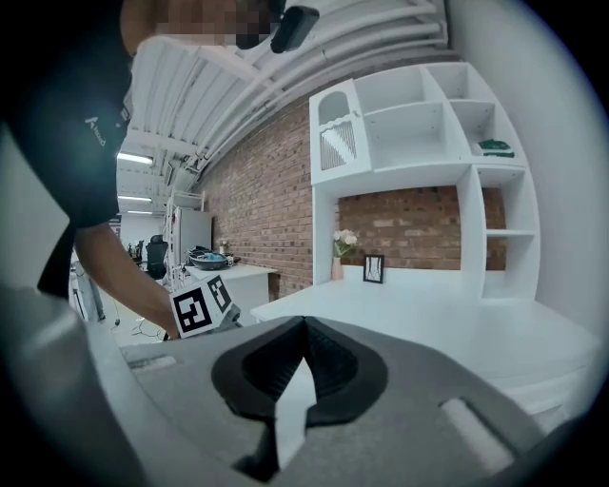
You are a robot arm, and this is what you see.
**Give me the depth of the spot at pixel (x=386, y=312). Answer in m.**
0.379 m

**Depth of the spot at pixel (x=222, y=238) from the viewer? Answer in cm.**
205.5 cm

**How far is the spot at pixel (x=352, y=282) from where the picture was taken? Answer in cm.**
79.0 cm

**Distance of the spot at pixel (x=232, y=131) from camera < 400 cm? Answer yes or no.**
Yes

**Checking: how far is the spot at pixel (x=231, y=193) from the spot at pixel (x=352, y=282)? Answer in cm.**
199.1 cm

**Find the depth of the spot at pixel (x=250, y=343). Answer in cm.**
6.2 cm

